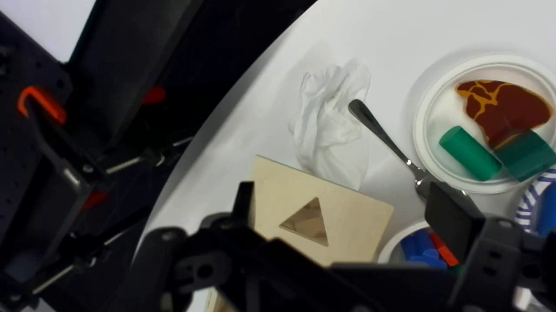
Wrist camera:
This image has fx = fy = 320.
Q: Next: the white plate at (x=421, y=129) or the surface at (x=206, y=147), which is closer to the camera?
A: The white plate at (x=421, y=129)
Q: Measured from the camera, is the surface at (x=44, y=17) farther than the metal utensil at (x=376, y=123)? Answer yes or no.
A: No
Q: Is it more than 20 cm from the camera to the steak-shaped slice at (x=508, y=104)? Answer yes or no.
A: Yes
